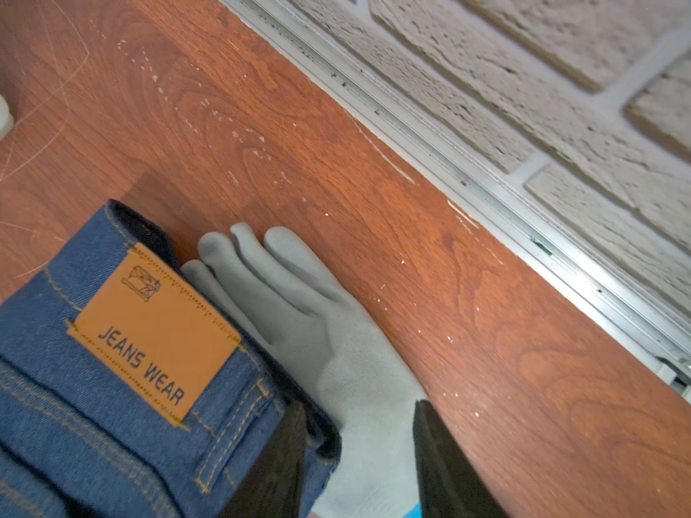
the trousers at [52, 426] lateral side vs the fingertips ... left
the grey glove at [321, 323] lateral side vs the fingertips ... left
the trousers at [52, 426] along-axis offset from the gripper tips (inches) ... 1.4
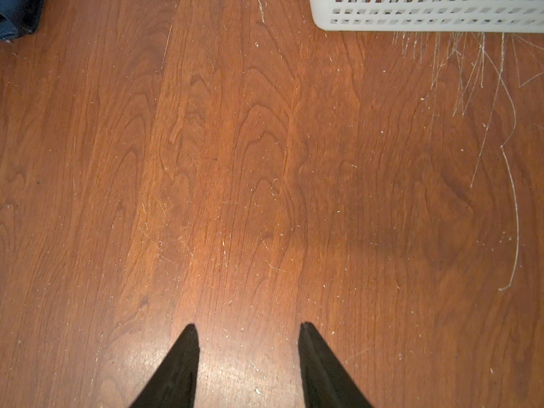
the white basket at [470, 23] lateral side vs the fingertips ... right
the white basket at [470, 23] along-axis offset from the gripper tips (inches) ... 7.4
